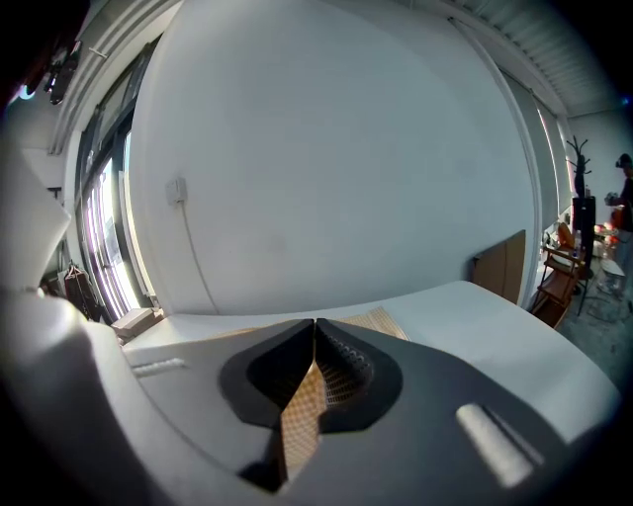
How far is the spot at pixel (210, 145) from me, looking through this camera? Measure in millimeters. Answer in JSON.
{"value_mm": 404}

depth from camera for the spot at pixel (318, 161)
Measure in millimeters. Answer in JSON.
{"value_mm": 406}

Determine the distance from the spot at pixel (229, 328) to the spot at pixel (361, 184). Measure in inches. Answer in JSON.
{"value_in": 22.9}

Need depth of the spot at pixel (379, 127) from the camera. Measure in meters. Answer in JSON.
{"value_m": 0.374}

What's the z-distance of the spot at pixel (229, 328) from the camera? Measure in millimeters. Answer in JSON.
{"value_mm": 376}

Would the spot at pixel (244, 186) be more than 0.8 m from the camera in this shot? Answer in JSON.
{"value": false}

